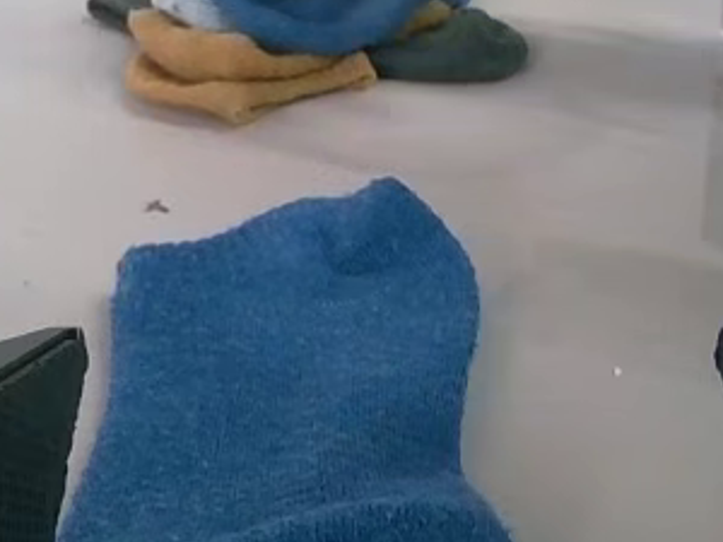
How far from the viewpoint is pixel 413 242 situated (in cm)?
25.9

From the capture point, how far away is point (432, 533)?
159 millimetres

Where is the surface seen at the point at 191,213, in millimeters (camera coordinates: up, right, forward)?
(18, -51, 285)

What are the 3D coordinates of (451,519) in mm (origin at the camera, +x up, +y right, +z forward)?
(-42, 16, 161)

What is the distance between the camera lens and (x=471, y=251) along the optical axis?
27.6cm

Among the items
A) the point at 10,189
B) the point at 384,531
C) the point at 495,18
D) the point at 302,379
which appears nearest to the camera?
the point at 384,531

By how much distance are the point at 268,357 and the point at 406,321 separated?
37 millimetres

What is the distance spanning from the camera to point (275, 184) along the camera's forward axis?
303 millimetres

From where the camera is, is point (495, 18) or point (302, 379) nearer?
point (302, 379)

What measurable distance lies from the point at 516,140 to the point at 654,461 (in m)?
0.157

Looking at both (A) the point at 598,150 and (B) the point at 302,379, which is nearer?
(B) the point at 302,379

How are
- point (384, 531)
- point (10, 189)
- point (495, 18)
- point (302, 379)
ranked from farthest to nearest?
point (495, 18) → point (10, 189) → point (302, 379) → point (384, 531)

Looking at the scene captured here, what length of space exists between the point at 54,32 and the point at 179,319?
22.6 cm

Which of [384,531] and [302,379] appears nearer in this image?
[384,531]

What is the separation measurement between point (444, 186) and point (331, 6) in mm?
112

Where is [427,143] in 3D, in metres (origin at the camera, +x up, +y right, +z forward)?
(0.045, 0.023, 0.332)

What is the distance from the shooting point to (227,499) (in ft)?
0.590

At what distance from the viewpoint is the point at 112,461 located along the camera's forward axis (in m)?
0.189

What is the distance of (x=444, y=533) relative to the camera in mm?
159

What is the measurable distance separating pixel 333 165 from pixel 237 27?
0.277ft

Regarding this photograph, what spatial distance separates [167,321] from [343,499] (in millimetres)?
71

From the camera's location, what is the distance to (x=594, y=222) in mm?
293

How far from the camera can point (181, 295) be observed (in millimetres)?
235
